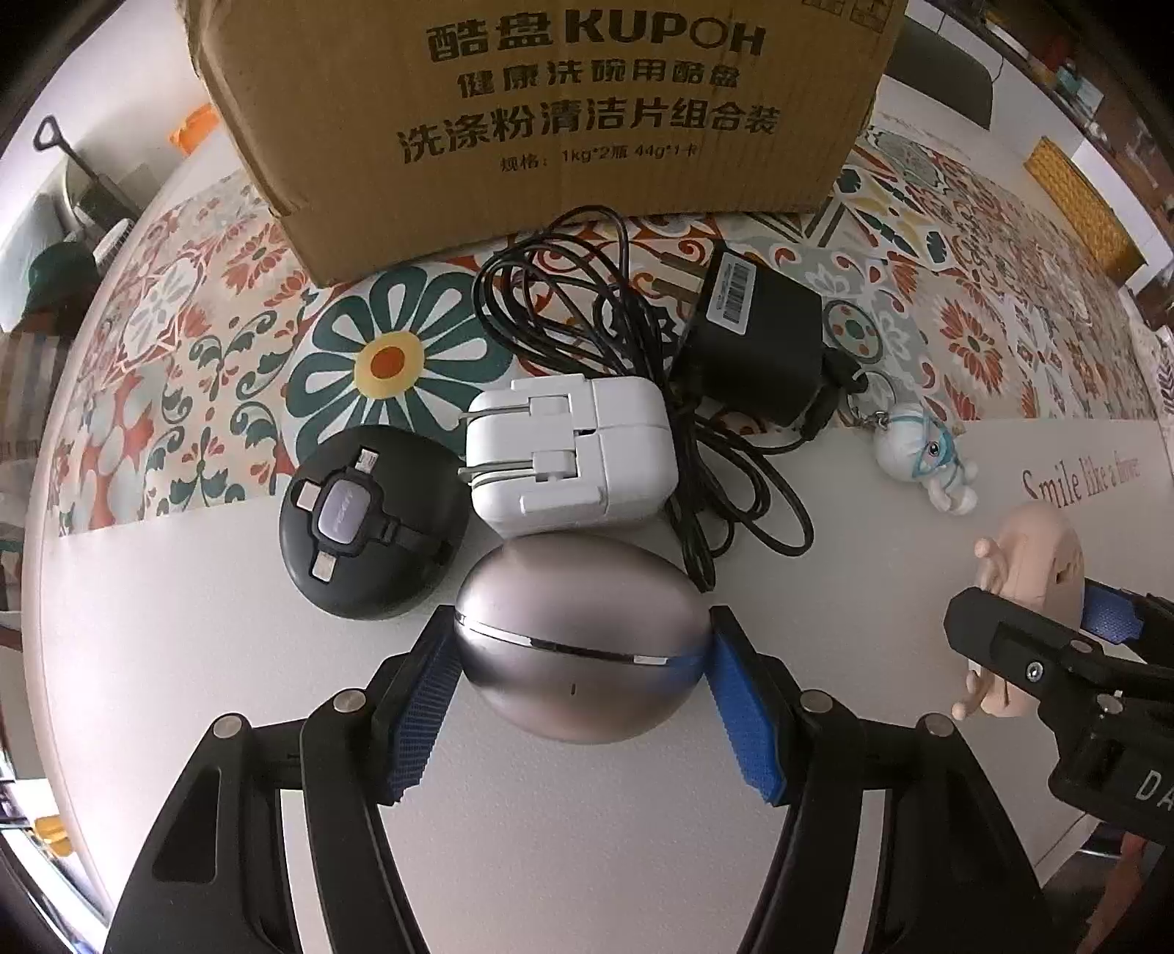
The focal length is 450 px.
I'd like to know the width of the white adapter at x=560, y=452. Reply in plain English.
43 mm
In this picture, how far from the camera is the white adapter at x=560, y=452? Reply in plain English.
Approximately 90 mm.
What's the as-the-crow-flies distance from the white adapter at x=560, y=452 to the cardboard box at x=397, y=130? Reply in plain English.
Estimated: 115 mm.
